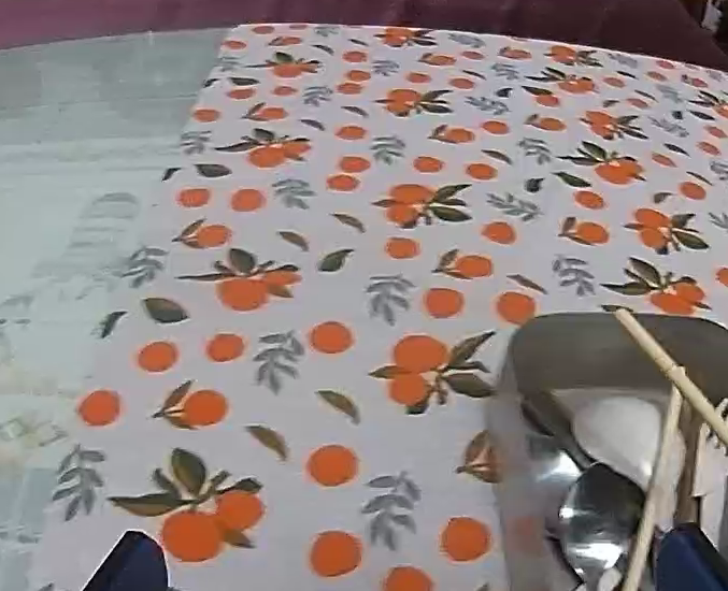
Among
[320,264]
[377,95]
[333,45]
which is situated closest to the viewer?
[320,264]

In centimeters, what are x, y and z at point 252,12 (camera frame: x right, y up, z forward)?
(-17.9, 44.5, 96.2)

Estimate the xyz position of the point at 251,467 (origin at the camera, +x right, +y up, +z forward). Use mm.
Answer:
(-50, -75, 281)

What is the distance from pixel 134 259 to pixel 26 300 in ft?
0.237

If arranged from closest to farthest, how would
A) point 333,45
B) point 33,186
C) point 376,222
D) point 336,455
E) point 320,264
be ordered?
1. point 336,455
2. point 320,264
3. point 376,222
4. point 33,186
5. point 333,45

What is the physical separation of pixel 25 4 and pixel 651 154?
1143mm

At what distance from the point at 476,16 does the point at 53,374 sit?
887 millimetres

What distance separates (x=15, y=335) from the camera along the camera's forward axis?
339 mm

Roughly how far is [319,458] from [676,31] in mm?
1077

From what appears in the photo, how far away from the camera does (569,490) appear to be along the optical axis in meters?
0.249

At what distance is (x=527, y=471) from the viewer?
23.0 cm

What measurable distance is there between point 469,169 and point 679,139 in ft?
0.688

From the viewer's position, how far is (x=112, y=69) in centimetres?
57.2

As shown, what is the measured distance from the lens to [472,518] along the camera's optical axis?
0.266 meters

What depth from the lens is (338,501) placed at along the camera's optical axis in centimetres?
27.0

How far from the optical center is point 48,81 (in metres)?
0.563

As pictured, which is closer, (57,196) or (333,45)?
(57,196)

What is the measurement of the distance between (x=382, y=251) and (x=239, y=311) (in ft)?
0.300

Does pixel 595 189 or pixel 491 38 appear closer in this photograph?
pixel 595 189

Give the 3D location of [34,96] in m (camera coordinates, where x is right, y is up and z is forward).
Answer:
(-0.307, 0.190, 0.544)

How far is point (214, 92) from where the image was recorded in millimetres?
523

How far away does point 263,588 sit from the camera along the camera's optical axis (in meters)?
0.241

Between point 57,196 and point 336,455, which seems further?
point 57,196
